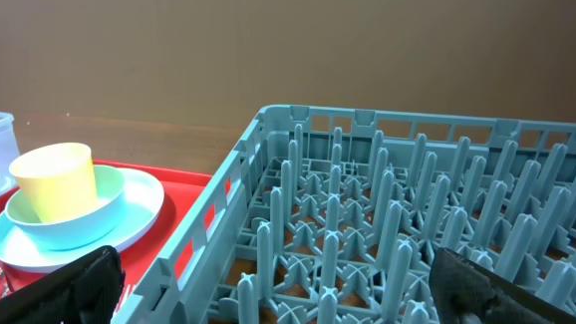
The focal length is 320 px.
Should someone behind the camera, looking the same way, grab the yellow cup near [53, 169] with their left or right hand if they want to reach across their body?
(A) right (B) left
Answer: A
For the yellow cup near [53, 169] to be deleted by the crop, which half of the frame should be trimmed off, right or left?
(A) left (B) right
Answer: A
